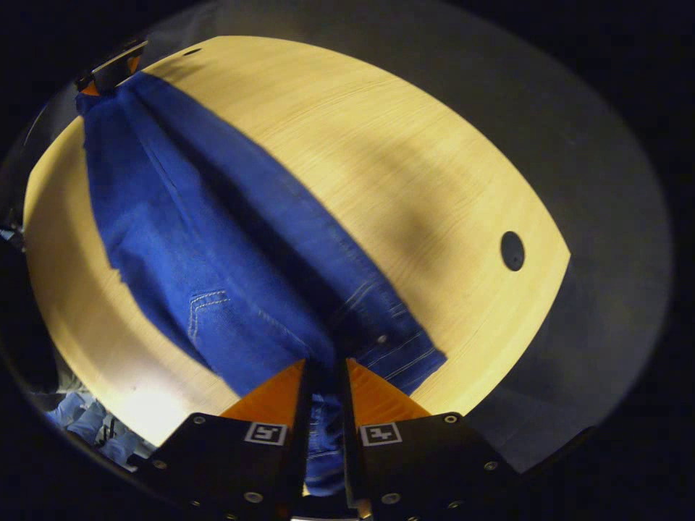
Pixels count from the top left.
Estimate how far from the lens the spot at pixel (343, 261) is. Answer in inches. Round it.
Answer:
roughly 7in
Estimate how far from the lens the spot at pixel (187, 197) is. Answer in inches. Round it.
Answer:
roughly 6in
Estimate how far from the lens the spot at pixel (248, 380) is. Answer in inches. Round it.
Answer:
roughly 6in
Estimate how far from the lens the spot at pixel (408, 214) is. Answer in inches. Round it.
Answer:
roughly 8in
Estimate how far from the lens the spot at pixel (135, 259) is. Answer in inches. Round it.
Answer:
roughly 6in
Estimate how far from the lens the spot at pixel (402, 343) is. Answer in inches. Round it.
Answer:
roughly 7in
please estimate depth for the spot at pixel (393, 435)
Answer in inches. Round it.
Answer:
roughly 2in
